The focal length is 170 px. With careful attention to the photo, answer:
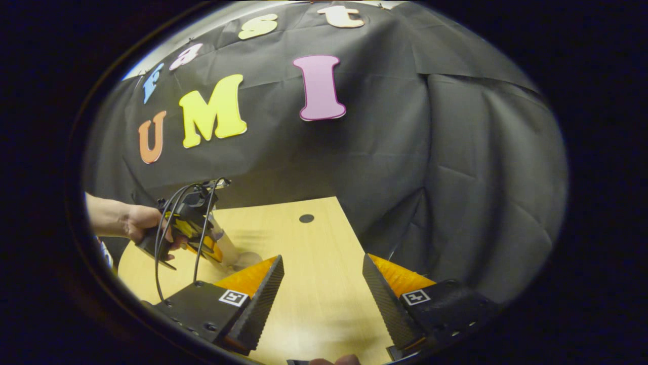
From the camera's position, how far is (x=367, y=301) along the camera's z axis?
0.804 feet

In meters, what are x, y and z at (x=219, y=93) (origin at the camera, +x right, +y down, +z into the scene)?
(-0.427, -0.435, 0.447)

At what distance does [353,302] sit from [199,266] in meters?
0.417

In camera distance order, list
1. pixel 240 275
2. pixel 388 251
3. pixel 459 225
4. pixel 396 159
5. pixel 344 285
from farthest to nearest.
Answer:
pixel 388 251
pixel 396 159
pixel 459 225
pixel 344 285
pixel 240 275

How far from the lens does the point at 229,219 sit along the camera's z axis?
1.757 ft

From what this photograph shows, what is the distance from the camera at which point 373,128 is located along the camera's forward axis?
55.4 centimetres

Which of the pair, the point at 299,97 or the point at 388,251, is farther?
the point at 388,251

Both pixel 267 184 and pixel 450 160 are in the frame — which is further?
pixel 267 184

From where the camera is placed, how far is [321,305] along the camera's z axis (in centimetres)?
24.5

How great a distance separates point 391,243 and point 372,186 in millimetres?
412

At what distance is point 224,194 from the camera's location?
0.608m

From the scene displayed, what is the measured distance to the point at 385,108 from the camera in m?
0.521

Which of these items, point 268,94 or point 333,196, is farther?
point 333,196

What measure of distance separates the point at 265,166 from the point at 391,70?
68.5 cm

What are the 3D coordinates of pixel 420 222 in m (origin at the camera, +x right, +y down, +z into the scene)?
(0.444, 0.184, 0.648)

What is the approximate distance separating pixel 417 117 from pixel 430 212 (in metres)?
0.453

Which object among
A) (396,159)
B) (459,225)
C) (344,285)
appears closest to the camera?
(344,285)

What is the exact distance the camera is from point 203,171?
21.95 inches

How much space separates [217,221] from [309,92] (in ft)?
2.100

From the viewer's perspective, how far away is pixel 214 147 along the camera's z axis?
53.6 cm

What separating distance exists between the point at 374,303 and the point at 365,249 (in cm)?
60.4

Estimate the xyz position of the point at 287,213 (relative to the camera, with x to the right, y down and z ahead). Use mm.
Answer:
(-137, 108, 583)

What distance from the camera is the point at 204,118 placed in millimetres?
481
